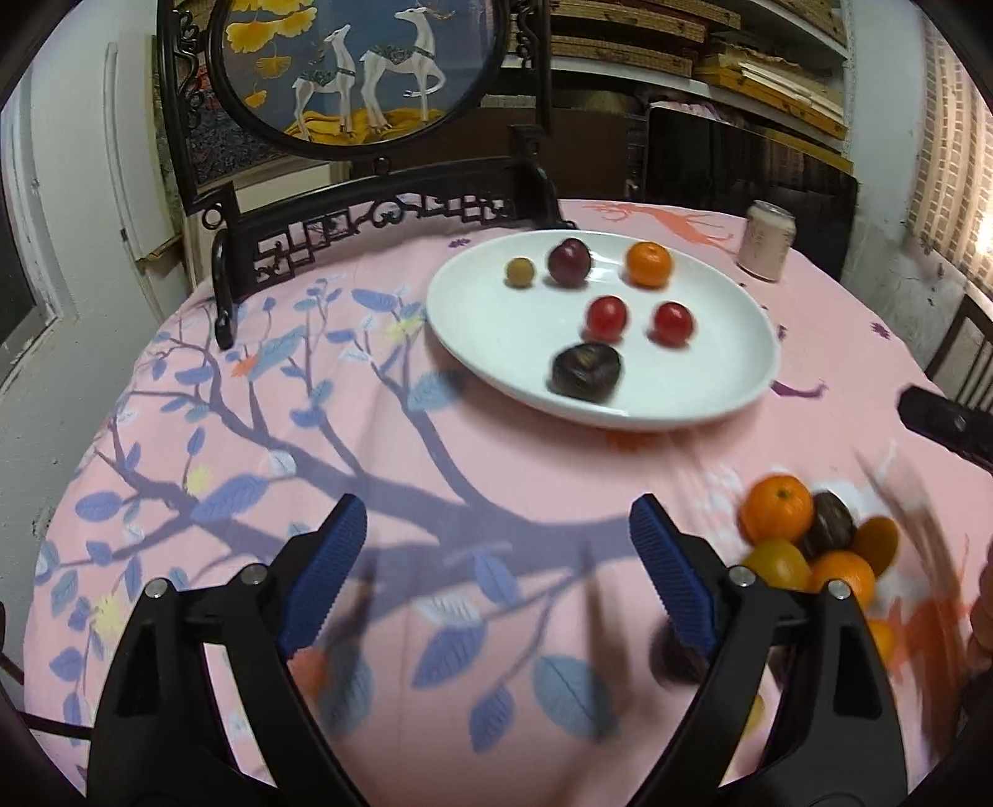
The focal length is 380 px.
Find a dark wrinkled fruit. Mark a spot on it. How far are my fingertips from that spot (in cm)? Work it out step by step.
Where the fingertips would meet: pixel (495, 493), depth ≈ 13.1 cm
Dark wrinkled fruit: pixel (587, 371), depth ≈ 20.0 cm
Ahead = object depth - fingertip depth = 20.0 - 13.1 = 6.9 cm
Right of the fingertips ≈ 4.9 cm
Down from the fingertips ≈ -4.6 cm
Straight-line distance = sqrt(ahead^2 + right^2 + down^2) = sqrt(6.9^2 + 4.9^2 + (-4.6)^2) = 9.6 cm
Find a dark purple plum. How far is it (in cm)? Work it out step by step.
Position in the image: (568, 262)
Edges: (554, 247), (586, 279)
Apparent size = sqrt((586 - 554)^2 + (279 - 247)^2) = 45 px
Physical size ≈ 3.8 cm
Depth = focal length * physical size / apparent size = 380 * 3.8 / 45 = 32.1 cm
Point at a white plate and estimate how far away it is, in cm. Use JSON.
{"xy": [733, 385], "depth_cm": 21.4}
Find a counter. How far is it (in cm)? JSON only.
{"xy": [559, 621], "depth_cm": 13.3}
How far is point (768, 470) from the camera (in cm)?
18.0
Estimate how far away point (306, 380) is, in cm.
24.0
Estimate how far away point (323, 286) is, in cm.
32.8
